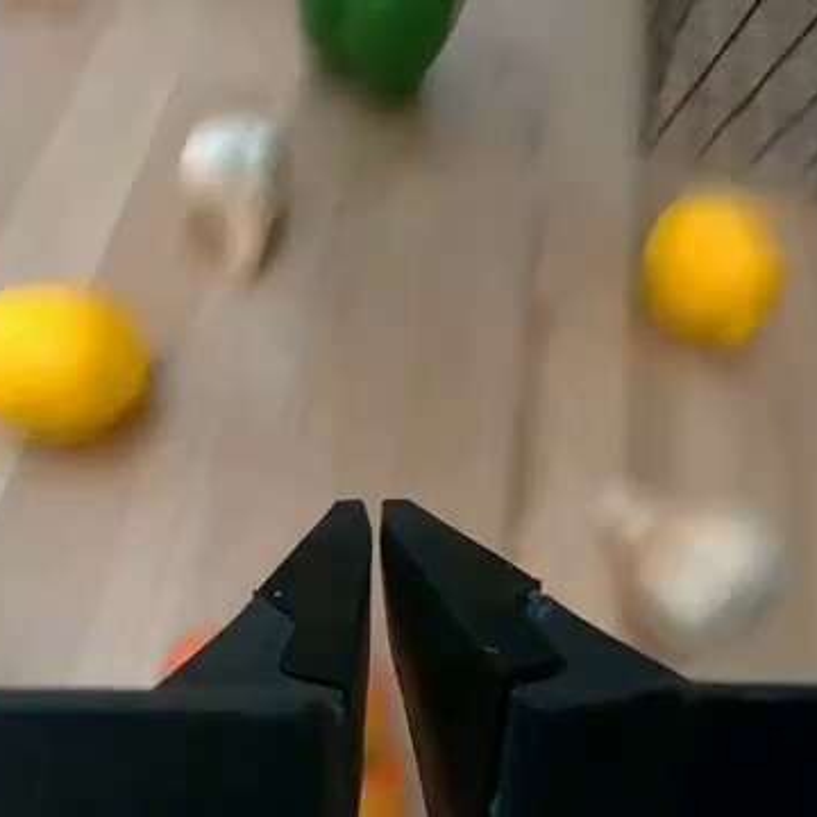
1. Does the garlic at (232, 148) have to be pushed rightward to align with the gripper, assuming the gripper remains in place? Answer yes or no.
yes
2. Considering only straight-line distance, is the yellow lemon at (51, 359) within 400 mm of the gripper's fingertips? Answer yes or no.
yes
